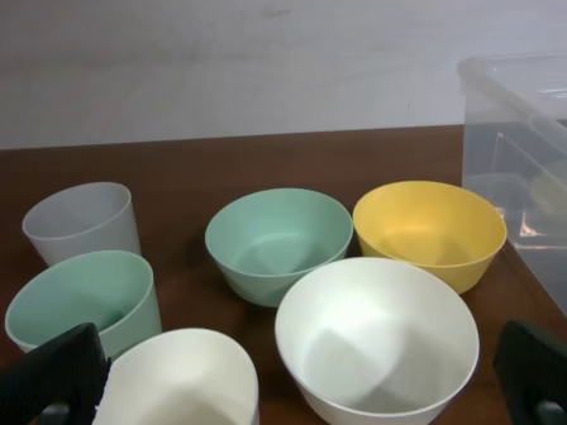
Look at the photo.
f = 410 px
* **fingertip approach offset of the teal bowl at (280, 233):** 26.7cm.
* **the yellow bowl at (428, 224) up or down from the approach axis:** Down.
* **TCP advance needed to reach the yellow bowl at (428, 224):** 26.8cm.
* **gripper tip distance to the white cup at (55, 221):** 29.8cm.
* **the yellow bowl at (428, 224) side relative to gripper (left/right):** Right.
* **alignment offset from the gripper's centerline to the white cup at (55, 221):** 19.6cm left, then 8.5cm down.
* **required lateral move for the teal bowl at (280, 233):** Left.
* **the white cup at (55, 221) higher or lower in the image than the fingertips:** Higher.
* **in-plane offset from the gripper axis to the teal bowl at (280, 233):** 2.4cm left, then 13.1cm down.
